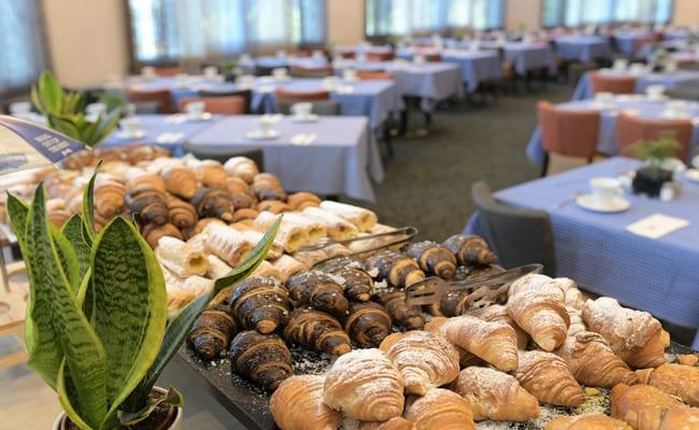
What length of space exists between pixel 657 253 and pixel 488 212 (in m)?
0.48

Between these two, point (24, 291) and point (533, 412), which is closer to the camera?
point (533, 412)

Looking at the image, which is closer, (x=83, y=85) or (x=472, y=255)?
(x=472, y=255)

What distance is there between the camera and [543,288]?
3.28 feet

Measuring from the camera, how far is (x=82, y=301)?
28.7 inches

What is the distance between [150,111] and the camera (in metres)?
4.30

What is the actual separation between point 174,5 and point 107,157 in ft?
18.7

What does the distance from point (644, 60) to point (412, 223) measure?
18.7 feet

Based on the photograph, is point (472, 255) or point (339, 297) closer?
point (339, 297)

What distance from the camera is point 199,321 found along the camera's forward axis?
103cm

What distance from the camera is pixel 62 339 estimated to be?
0.68 meters

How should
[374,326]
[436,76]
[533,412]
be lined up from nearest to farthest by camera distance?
[533,412] → [374,326] → [436,76]

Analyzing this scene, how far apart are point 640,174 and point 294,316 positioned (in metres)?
1.56

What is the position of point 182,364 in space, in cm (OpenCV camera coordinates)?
(-27, 24, 105)

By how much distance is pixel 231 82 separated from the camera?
222 inches

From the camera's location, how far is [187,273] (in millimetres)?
1247

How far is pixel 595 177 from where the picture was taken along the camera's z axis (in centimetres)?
240

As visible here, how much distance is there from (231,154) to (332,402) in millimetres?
1896

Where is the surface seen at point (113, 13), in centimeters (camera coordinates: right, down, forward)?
(-242, -206, 659)

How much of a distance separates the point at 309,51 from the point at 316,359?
7.98 m

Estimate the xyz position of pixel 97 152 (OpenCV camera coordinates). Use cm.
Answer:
(-91, -23, 232)

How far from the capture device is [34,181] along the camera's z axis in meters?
1.93

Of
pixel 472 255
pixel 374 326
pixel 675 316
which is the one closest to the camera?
pixel 374 326
